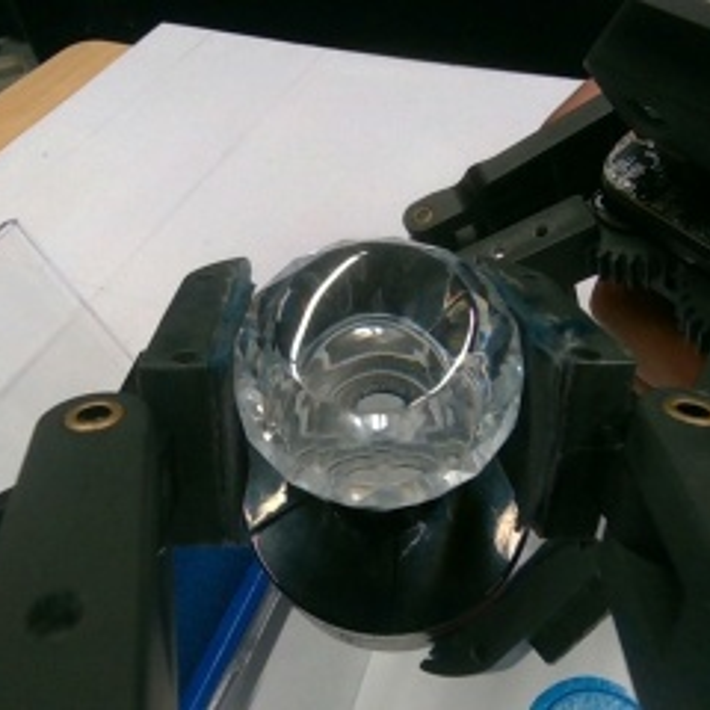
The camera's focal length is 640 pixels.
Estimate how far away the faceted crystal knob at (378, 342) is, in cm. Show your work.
Actual size ≈ 3.9 cm
Edge pixels: (378, 241), (378, 507)
Size in pixels = 507 − 241 = 266 px
Depth = focal length × actual size / size in pixels = 640 × 3.9 / 266 = 9.4 cm
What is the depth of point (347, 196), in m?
0.365
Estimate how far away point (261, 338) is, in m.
0.094
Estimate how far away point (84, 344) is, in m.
0.248
